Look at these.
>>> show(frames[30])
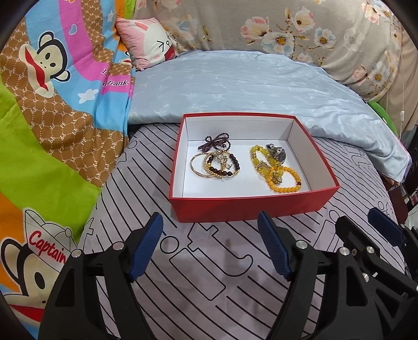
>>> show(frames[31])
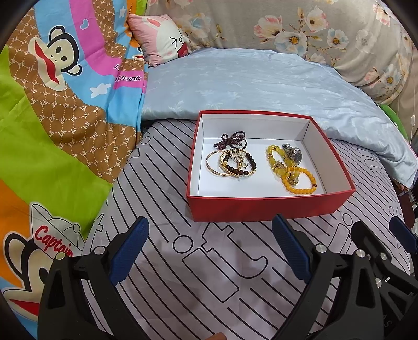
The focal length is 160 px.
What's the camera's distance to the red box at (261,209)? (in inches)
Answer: 6.9 inches.
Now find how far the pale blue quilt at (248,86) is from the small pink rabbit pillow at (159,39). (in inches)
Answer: 22.3 inches.
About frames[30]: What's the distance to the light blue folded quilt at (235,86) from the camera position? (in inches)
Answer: 17.5 inches.
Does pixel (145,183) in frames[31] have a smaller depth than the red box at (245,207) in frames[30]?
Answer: Nope.
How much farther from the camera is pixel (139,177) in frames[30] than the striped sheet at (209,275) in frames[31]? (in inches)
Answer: 4.0 inches.
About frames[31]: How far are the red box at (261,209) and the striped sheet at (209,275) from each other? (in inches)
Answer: 4.0 inches.
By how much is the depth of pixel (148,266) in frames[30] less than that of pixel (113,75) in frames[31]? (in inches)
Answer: 7.2 inches.
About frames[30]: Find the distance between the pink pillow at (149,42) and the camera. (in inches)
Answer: 22.9 inches.
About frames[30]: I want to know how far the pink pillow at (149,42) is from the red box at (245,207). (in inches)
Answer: 34.2 inches.
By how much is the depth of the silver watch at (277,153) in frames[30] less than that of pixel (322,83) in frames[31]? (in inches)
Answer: 10.4 inches.
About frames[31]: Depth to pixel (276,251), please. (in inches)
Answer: 7.0 inches.
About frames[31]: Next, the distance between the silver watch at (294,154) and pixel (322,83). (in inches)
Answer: 24.1 inches.
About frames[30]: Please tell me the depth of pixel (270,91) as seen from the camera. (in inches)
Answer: 17.1 inches.
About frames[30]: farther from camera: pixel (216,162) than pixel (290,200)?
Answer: Yep.
